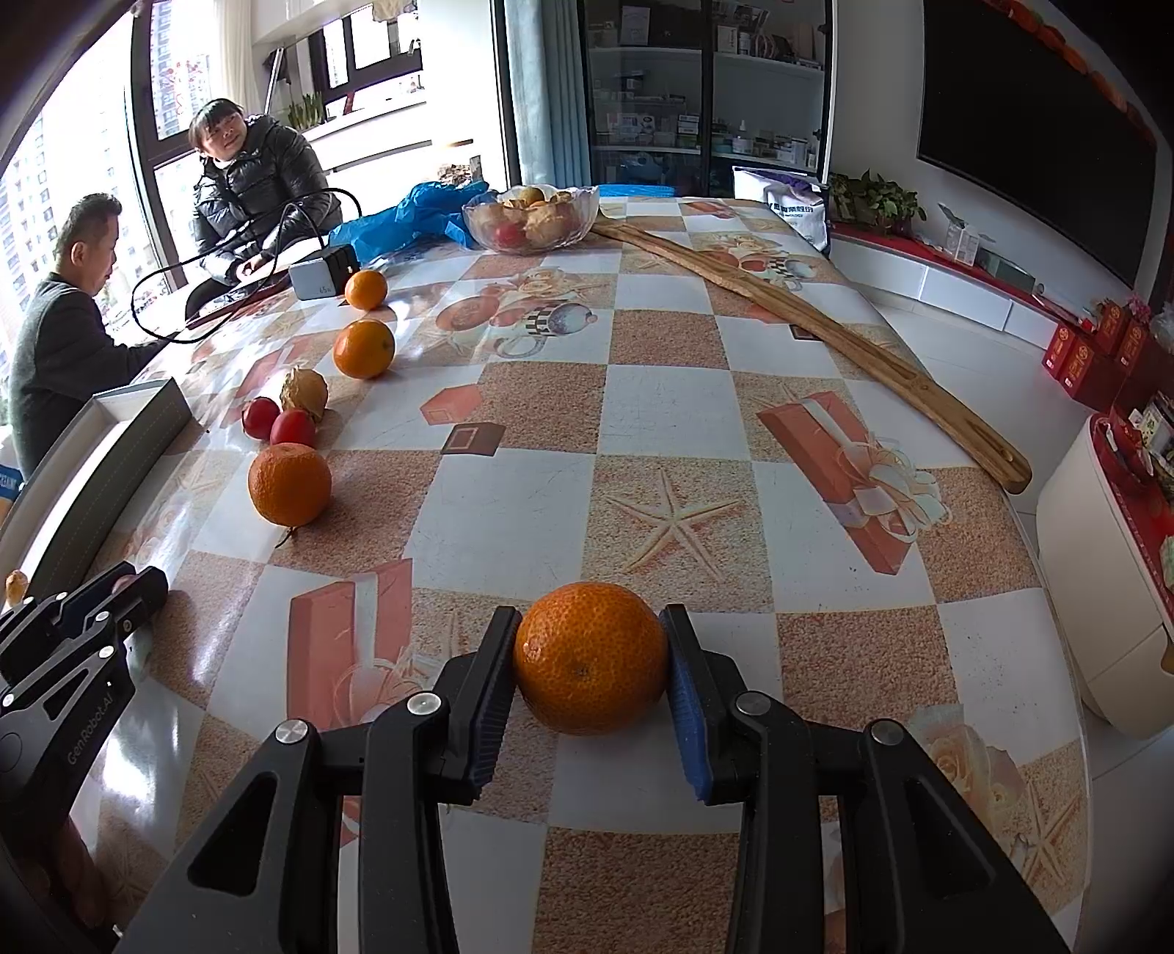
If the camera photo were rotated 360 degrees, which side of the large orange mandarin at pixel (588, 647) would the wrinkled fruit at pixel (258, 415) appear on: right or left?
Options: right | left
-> left
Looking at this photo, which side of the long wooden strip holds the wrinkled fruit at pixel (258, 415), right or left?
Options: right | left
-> left
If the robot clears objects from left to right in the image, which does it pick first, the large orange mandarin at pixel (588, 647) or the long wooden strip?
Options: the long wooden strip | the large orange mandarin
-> the large orange mandarin
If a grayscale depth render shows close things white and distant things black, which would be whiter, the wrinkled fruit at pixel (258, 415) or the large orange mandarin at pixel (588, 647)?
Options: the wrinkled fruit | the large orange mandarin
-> the large orange mandarin
